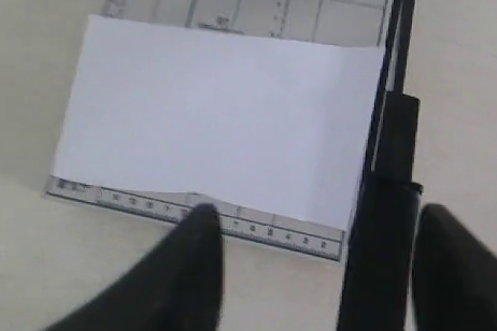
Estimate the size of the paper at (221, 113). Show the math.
Actual span ≈ 17.7 cm
Edges: (72, 87), (366, 139)
Span in the image = √((366 − 72)² + (139 − 87)²) = 299 px
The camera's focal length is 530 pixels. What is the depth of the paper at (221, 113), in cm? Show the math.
Distance = focal length × actual span ÷ span in the image = 530 × 17.7 ÷ 299 = 31.4 cm
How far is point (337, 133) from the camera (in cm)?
30.5
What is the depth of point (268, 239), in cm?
29.3
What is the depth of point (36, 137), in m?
0.352
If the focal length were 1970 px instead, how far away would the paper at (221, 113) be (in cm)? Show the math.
Distance = focal length × actual span ÷ span in the image = 1970 × 17.7 ÷ 299 = 116.6 cm
